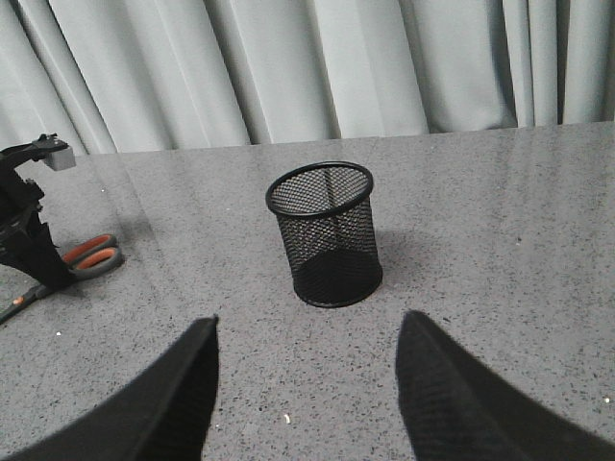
point column 15, row 106 depth value	85.6 centimetres
point column 63, row 249 depth value	59.5 centimetres
point column 237, row 286 range from camera	44.8 centimetres
